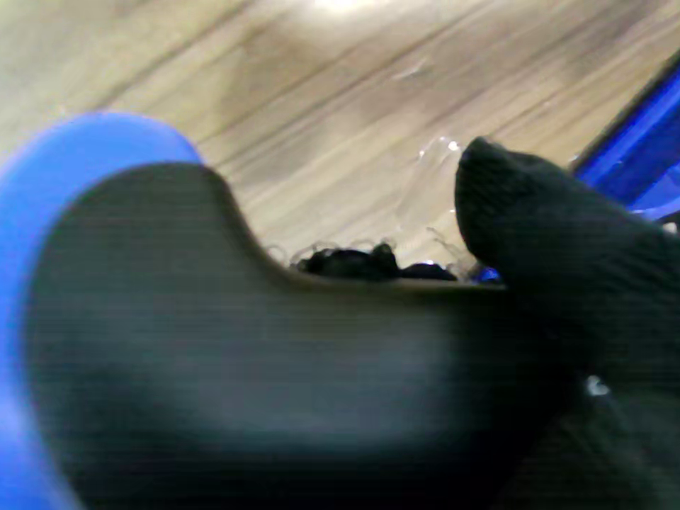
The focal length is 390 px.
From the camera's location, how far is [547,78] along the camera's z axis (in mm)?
149

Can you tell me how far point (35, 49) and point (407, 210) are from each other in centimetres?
13.5

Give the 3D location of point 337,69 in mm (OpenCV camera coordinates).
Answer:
(0, -49, 102)

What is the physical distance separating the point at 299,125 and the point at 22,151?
61 mm

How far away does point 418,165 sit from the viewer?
0.154m

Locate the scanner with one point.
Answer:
[210,354]

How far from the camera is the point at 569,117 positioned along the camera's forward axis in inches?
7.22

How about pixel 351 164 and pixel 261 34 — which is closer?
pixel 261 34

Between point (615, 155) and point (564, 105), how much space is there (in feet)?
0.268

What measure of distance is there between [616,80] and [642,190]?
6.6 centimetres

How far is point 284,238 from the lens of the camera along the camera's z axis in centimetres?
14.8

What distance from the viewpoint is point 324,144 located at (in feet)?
0.397

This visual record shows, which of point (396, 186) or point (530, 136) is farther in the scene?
point (530, 136)

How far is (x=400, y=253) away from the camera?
208mm

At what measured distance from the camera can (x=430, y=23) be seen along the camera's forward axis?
0.341ft

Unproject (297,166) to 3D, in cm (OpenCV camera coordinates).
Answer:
(-1.3, -2.8, 12.3)

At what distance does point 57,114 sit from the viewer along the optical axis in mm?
82

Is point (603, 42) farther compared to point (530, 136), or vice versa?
point (530, 136)
